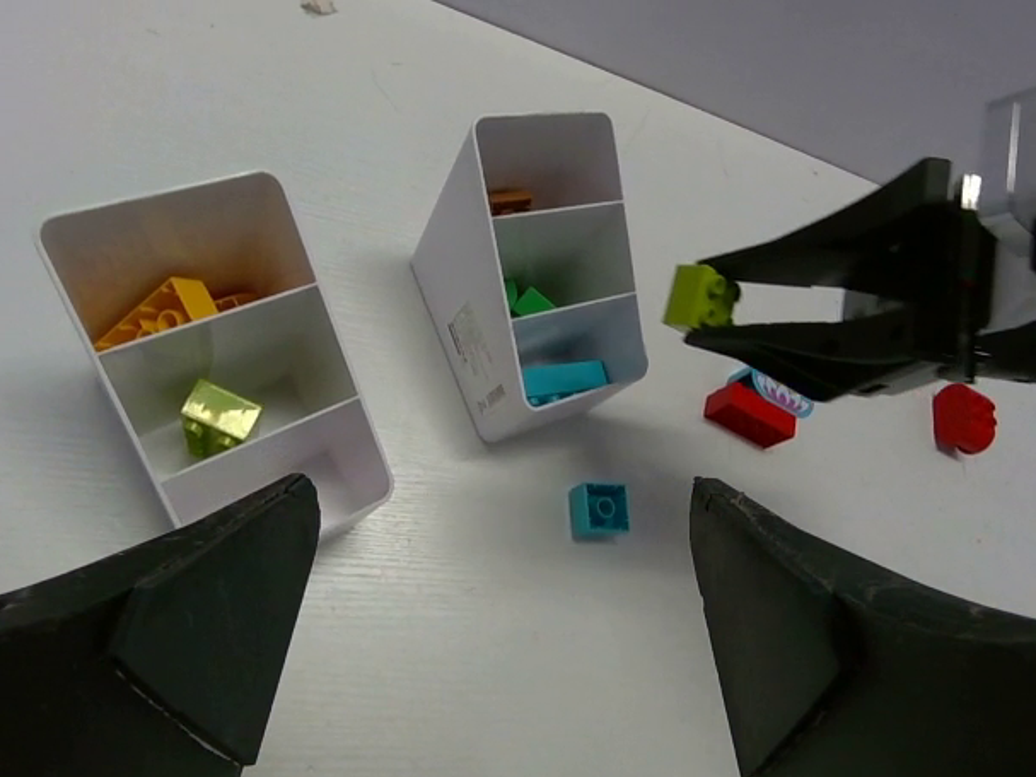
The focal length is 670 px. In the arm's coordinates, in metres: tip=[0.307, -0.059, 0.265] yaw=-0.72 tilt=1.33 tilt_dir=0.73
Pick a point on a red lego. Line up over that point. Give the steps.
Red lego: pixel (736, 408)
Going straight down, the gripper lands at: (309, 619)
Gap right in the picture ≈ 0.284 m
Gap up in the picture ≈ 0.164 m
Picture right, in the arm's axes = (cos(yaw), sin(yaw)) = (cos(-0.72), sin(-0.72)) = (0.752, -0.659)
Picture up, in the arm's axes = (-sin(yaw), cos(yaw)) = (0.659, 0.752)
Move = gap right * picture right + gap up * picture up = 0.284 * (0.752, -0.659) + 0.164 * (0.659, 0.752) = (0.322, -0.064) m
Goal = tip + move = (0.307, -0.059) + (0.322, -0.064) = (0.629, -0.123) m
Distance to move = sqrt(0.322^2 + (-0.064)^2) = 0.328 m
Lined up to begin with (within 0.02 m)? 0.328 >= 0.02, so no
